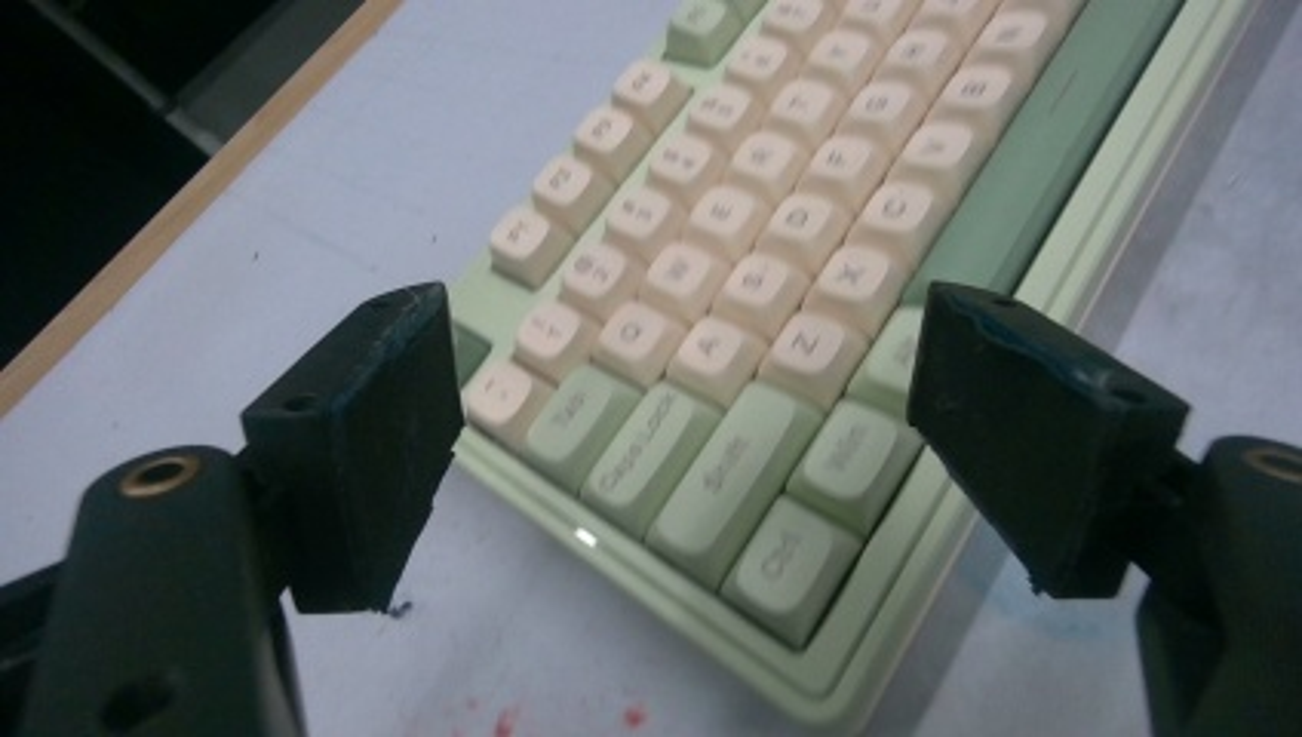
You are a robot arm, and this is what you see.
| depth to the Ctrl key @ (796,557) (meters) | 0.118 |
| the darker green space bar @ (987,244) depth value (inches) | 5.3 |
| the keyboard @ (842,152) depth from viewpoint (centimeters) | 15.8 |
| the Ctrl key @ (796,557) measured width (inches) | 0.7 |
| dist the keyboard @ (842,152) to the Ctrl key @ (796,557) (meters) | 0.096 |
